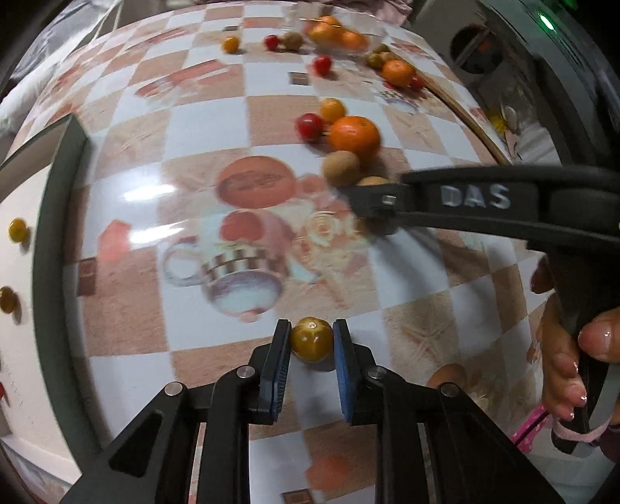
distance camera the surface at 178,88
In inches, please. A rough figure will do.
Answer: 6in
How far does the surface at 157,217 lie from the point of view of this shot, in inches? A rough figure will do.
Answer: 5in
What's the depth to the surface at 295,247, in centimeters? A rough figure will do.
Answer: 14cm
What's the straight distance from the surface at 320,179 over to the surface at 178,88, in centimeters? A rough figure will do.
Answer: 17cm
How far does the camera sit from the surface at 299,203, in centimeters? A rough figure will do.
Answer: 15cm
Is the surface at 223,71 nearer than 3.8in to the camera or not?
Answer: No
